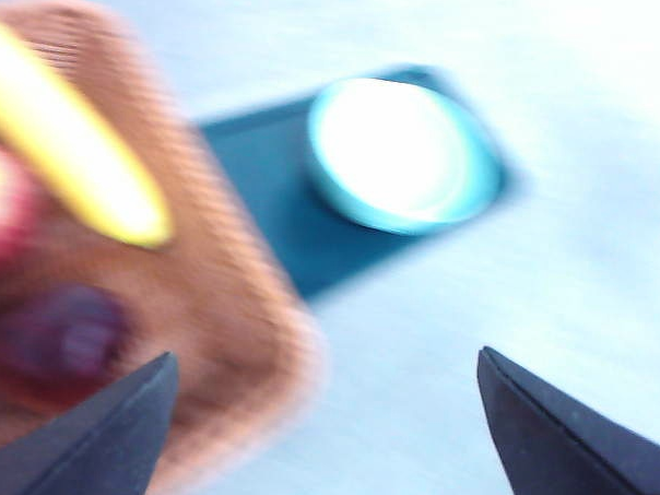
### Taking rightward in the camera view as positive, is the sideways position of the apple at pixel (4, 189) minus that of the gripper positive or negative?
negative

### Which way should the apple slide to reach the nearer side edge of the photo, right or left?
left

